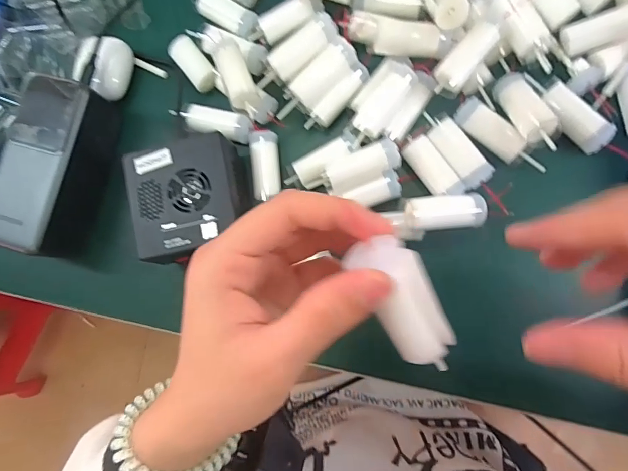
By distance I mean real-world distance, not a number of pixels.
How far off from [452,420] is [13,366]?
1.03 meters

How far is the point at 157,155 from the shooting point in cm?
26.9

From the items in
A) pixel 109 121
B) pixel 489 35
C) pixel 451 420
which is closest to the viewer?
pixel 489 35

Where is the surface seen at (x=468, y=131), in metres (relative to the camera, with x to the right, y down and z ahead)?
(0.105, -0.072, 0.285)

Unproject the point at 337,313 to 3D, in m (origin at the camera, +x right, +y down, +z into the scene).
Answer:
(0.008, 0.027, 0.139)

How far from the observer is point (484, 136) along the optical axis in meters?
0.28

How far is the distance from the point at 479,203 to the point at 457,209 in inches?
0.57

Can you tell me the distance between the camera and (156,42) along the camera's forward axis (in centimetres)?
34.2

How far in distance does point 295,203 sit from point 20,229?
0.776 ft

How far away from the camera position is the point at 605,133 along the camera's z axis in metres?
0.27

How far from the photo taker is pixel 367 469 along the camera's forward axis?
34.5 cm

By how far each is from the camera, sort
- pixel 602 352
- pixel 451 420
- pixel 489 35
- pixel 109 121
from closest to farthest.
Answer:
pixel 602 352 → pixel 489 35 → pixel 109 121 → pixel 451 420

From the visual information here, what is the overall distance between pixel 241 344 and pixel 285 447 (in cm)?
11.5

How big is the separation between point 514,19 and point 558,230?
18.5 centimetres

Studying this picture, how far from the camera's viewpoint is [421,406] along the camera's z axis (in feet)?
1.51

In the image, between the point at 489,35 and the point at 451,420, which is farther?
the point at 451,420

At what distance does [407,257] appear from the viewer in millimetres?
149

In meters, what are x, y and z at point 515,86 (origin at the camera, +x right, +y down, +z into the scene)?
(0.134, -0.099, 0.278)

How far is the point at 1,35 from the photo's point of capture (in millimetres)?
316

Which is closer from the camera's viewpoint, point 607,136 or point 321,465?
point 607,136

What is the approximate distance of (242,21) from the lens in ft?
1.00

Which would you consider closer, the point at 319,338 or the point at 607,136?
the point at 319,338
